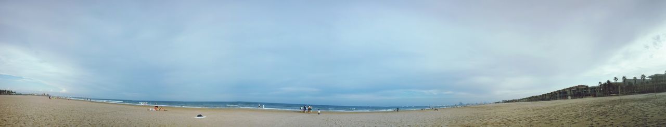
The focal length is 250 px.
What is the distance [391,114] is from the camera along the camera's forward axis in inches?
1861

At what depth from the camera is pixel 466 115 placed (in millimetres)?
34844

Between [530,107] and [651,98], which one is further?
[530,107]

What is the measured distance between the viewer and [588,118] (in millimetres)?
19344

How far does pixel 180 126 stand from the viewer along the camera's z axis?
22.7 meters

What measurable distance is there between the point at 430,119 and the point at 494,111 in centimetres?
1520

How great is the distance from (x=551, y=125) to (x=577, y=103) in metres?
24.2

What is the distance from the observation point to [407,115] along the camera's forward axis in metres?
44.3

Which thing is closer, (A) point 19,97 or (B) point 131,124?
(B) point 131,124

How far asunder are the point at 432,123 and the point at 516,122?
7050 millimetres

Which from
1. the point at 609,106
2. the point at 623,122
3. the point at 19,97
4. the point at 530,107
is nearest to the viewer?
the point at 623,122

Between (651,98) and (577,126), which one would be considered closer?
(577,126)

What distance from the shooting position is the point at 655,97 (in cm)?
2839

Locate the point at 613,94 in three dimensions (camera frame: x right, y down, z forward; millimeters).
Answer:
(74791, 8333, 67500)

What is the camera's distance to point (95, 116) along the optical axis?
27375 mm

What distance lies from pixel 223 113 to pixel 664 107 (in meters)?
47.7

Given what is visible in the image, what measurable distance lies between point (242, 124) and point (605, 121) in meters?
29.9

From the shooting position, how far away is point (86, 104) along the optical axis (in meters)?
52.9

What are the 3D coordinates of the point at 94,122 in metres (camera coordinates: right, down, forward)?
(-21.55, 5.32, 22.89)

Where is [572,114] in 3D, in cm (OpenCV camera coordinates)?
(2173, 463, 2298)

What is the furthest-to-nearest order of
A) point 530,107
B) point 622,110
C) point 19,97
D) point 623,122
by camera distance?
point 19,97
point 530,107
point 622,110
point 623,122

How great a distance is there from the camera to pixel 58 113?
92.5 ft

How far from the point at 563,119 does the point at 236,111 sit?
4674cm
